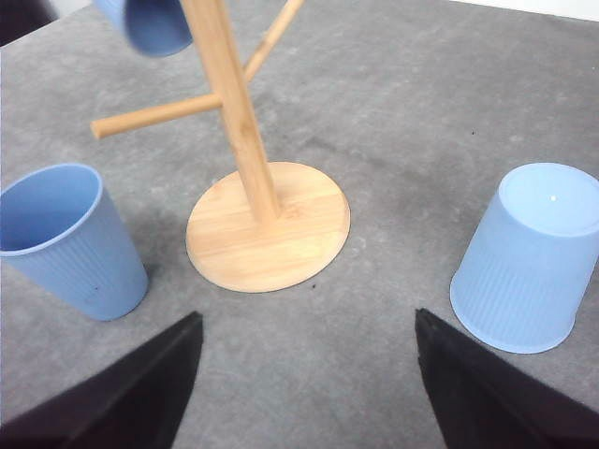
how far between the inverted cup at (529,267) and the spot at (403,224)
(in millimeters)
About 142mm
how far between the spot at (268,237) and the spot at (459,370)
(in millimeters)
About 278mm
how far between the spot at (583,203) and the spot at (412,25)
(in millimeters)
About 472mm
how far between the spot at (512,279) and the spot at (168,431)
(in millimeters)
About 213mm
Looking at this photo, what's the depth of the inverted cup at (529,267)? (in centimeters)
About 23.7cm
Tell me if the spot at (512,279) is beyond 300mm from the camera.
No
